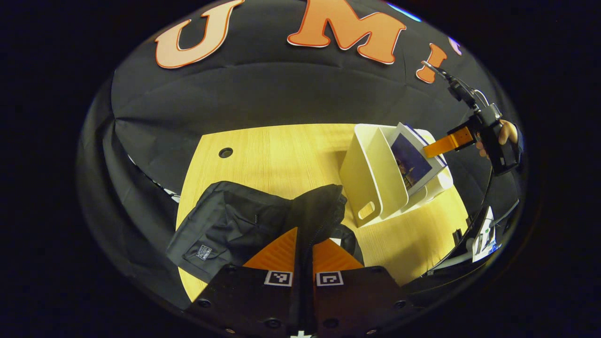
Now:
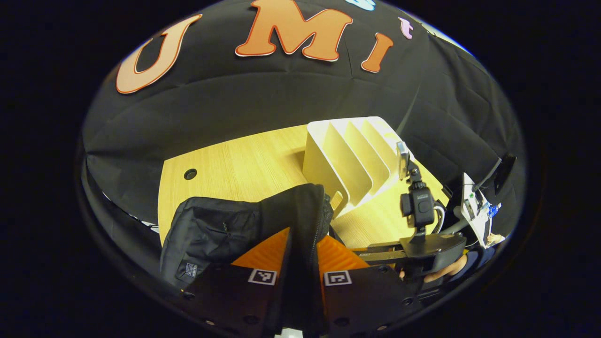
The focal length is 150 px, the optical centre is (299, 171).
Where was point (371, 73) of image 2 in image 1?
[424, 83]
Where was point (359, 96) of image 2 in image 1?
[410, 104]
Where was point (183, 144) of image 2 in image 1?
[223, 124]
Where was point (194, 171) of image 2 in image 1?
[230, 150]
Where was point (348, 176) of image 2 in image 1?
[385, 187]
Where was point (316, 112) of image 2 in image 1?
[364, 114]
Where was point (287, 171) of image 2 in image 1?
[323, 168]
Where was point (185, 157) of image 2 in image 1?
[224, 135]
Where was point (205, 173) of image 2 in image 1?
[241, 155]
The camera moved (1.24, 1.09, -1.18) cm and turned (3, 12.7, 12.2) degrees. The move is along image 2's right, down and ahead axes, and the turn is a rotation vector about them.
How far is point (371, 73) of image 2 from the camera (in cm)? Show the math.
Match in image 1: (424, 83)
Lens distortion: too large to triangulate
Depth ≈ 50.9 cm
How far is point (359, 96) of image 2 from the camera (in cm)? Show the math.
Match in image 1: (410, 104)
Lens distortion: too large to triangulate
Depth ≈ 63.3 cm
